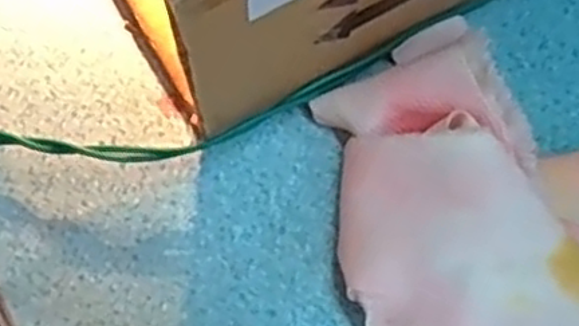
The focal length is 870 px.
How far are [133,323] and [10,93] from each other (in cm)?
11.4

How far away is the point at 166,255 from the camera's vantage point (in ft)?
1.170

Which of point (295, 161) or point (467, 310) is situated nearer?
point (467, 310)

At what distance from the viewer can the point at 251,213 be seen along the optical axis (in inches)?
14.28

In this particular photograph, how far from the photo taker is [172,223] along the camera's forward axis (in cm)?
36.0

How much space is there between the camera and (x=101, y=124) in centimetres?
37.0

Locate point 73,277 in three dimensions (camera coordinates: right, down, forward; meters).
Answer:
(-0.089, 0.047, 0.353)

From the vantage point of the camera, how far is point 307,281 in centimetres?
35.9

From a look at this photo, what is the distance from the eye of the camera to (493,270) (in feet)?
1.059

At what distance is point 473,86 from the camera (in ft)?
1.087

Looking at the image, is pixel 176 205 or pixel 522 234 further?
pixel 176 205

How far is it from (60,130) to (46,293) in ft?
0.227

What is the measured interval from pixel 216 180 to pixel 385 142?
7.3 centimetres

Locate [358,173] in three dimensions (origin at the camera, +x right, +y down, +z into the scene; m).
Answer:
(0.027, 0.004, 0.346)

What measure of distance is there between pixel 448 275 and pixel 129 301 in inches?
5.01

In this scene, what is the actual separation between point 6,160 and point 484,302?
203 mm

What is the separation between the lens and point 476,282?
1.063ft

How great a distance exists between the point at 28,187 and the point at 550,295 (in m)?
0.211

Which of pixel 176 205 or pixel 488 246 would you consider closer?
pixel 488 246

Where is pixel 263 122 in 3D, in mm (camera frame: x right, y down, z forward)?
(-12, -17, 369)

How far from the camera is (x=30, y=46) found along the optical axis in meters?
0.376
